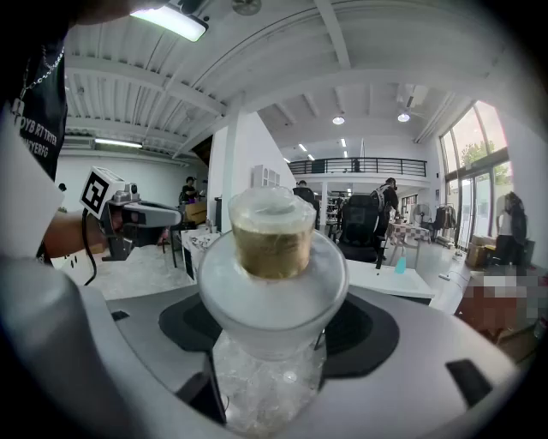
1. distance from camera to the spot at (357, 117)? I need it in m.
about 4.97 m
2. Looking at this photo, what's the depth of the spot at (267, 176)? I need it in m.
about 3.30 m
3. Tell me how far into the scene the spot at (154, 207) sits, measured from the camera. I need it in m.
about 0.20 m
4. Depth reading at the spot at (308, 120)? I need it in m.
about 6.07 m
